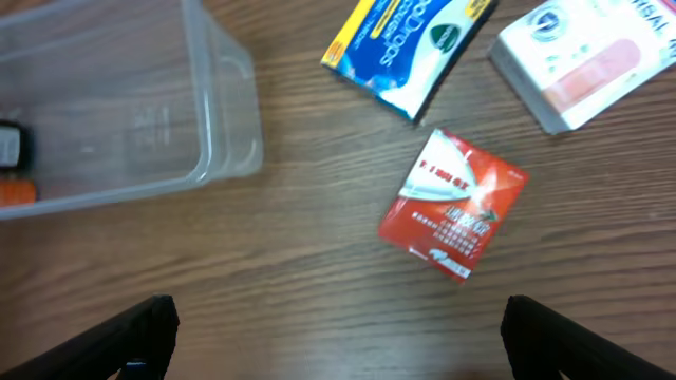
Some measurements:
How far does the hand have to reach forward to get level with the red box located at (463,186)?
Around 140 millimetres.
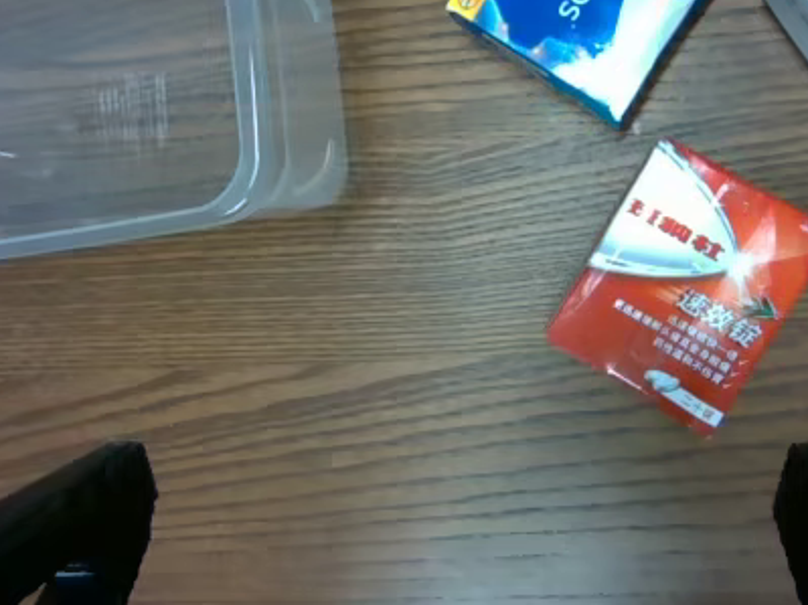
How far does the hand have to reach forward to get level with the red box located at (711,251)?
Around 139 millimetres.
